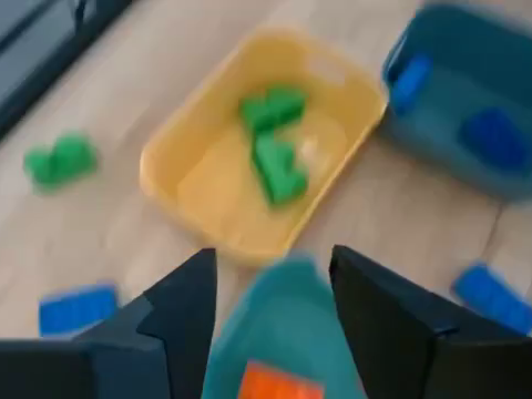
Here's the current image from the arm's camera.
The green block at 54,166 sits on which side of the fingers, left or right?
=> Left
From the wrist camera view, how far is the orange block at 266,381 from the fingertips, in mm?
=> 221 mm
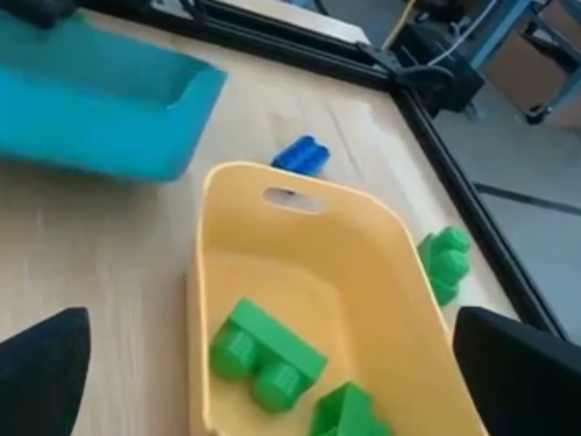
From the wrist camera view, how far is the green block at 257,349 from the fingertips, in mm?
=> 199 mm
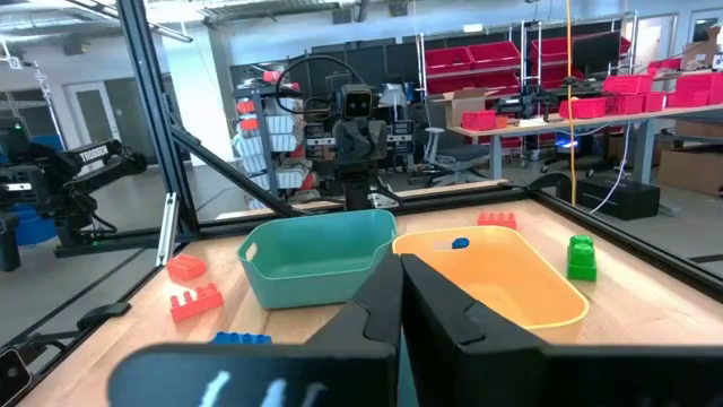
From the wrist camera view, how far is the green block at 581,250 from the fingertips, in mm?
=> 417 mm
